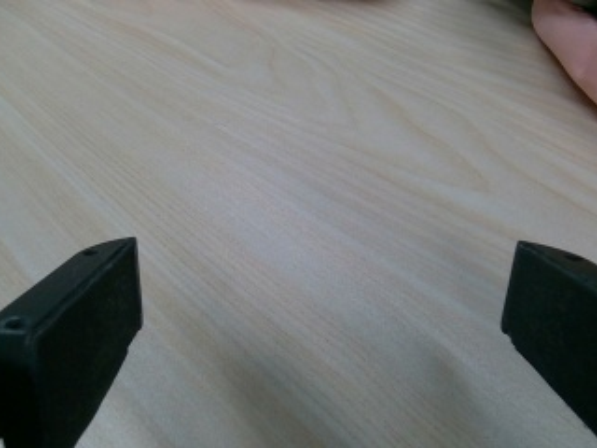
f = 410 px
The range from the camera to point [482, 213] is fifteen centimetres.
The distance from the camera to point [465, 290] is thirteen centimetres.
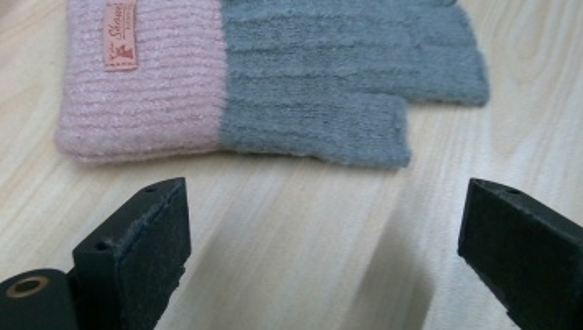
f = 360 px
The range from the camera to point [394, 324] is eleven centimetres.
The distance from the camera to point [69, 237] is eleven centimetres.
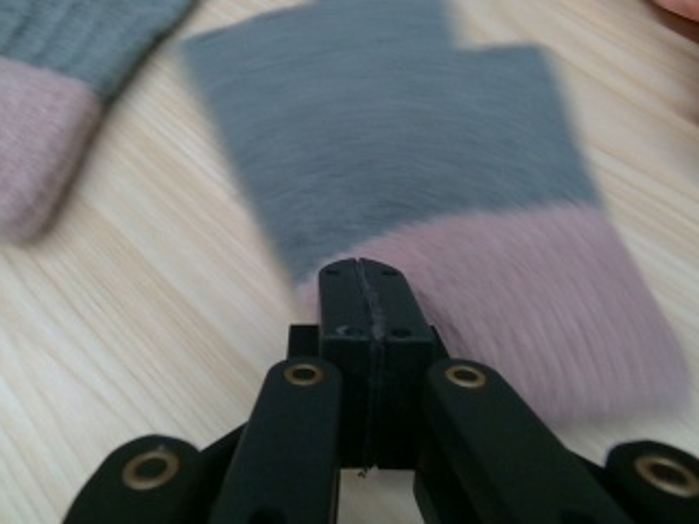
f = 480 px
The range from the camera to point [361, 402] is eight centimetres.
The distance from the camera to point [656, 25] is seventeen centimetres.
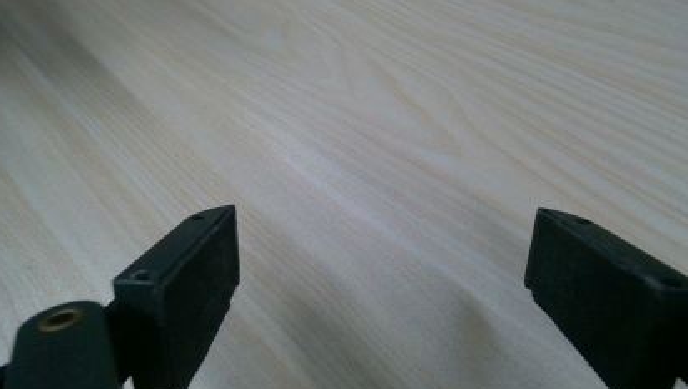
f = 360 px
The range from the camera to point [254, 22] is twenty centimetres.
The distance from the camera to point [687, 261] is twelve centimetres.
